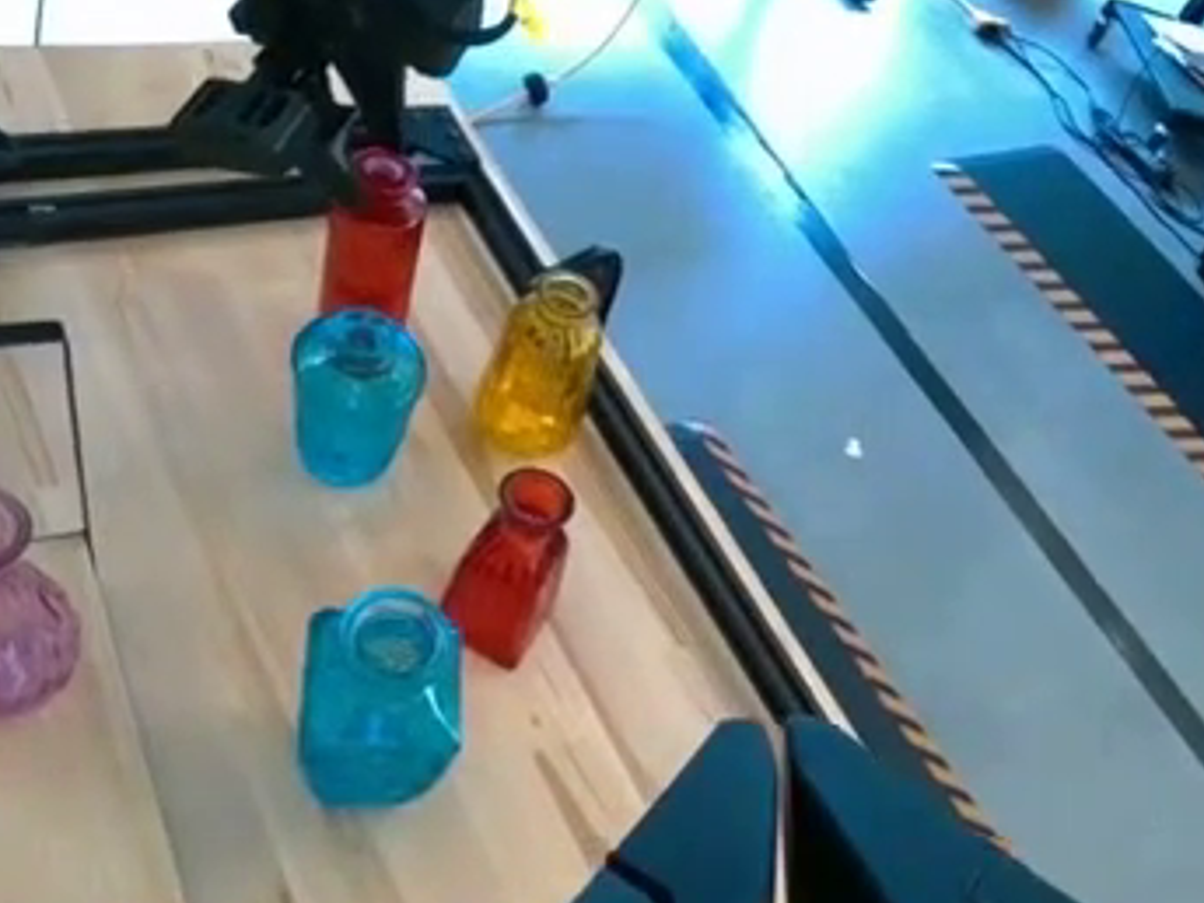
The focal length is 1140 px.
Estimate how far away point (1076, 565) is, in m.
2.107
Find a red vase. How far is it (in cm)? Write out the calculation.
Position in the image: (502, 586)
Endpoints: (473, 543), (558, 585)
Size in the image = sqrt((558 - 473)^2 + (585 - 543)^2) = 95 px
Physical size ≈ 4.8 cm
Distance = focal length * physical size / size in the image = 1140 * 4.8 / 95 = 57.6 cm
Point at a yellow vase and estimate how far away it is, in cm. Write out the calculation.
Position in the image: (533, 390)
Endpoints: (509, 453), (582, 279)
Size in the image = sqrt((582 - 509)^2 + (453 - 279)^2) = 189 px
Physical size ≈ 11.6 cm
Distance = focal length * physical size / size in the image = 1140 * 11.6 / 189 = 70.0 cm
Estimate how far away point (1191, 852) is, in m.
1.821
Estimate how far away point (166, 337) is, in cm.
65.8
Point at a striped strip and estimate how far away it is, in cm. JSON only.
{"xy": [1062, 295], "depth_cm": 259.8}
